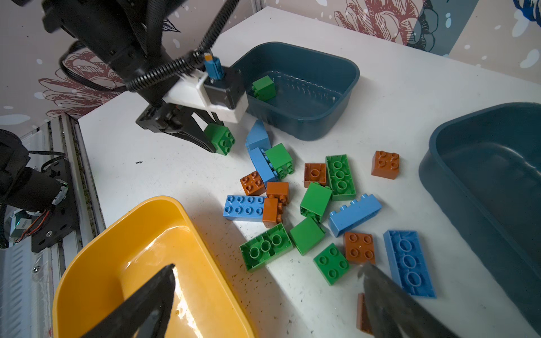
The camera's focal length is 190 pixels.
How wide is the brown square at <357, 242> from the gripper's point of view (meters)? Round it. A grasp on the brown square at <357, 242> requires a jaw opening of about 0.03 m.
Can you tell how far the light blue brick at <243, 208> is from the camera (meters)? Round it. The light blue brick at <243, 208> has a depth from the camera of 0.28 m.
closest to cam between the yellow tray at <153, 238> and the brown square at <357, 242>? Checking the yellow tray at <153, 238> against the brown square at <357, 242>, the one with less depth is the brown square.
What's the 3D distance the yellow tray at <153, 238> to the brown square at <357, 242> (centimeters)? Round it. Going straight from the yellow tray at <153, 238> to the brown square at <357, 242> covers 29 cm.
